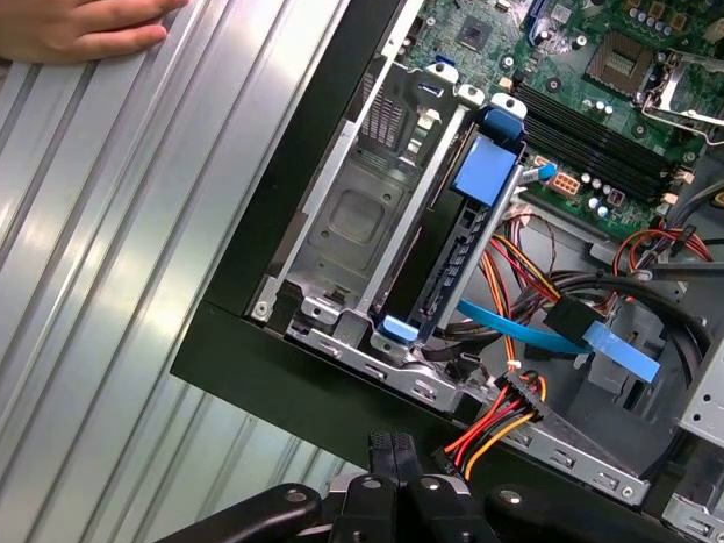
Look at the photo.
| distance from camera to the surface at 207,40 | 36.6 cm |
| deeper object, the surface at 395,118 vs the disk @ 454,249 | the surface at 395,118 |
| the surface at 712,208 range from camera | 36.2 cm |
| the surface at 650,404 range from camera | 33.2 cm |
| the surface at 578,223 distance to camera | 35.9 cm |
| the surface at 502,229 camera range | 35.4 cm |
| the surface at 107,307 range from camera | 36.9 cm |
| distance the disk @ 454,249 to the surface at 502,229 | 15.6 cm |
